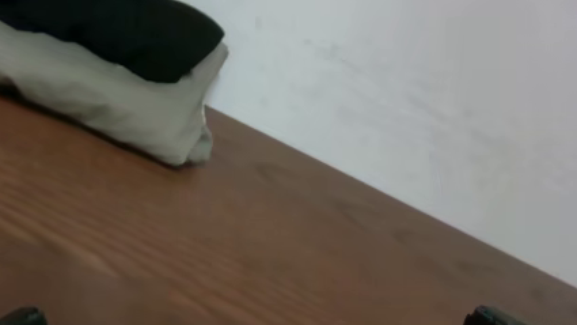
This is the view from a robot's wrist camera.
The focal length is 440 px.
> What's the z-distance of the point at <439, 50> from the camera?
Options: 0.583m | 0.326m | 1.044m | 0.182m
0.583m
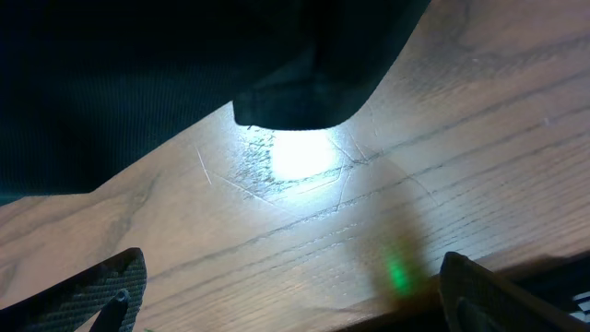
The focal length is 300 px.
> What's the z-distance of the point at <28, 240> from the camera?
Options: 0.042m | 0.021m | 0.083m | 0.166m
0.166m
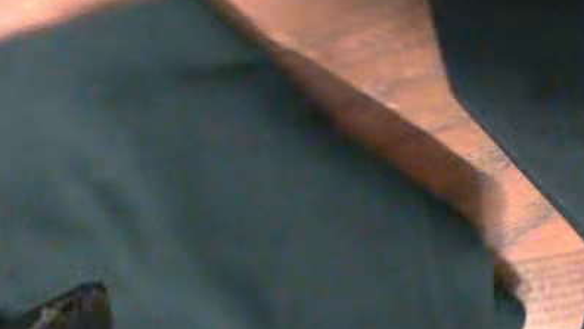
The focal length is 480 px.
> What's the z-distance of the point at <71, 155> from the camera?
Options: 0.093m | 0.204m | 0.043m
0.204m
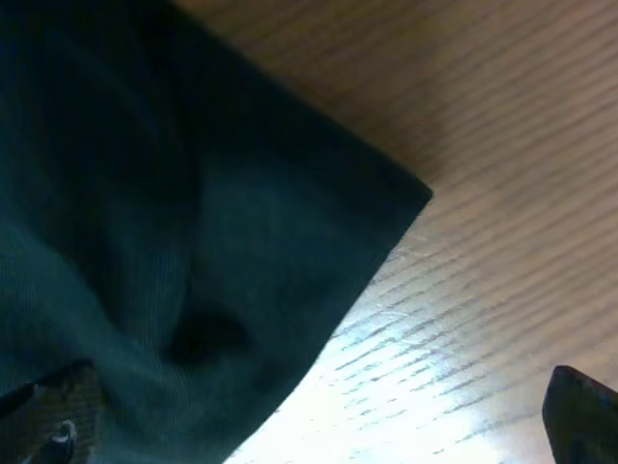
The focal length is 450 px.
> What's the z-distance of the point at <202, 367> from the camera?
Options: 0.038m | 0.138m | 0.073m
0.138m
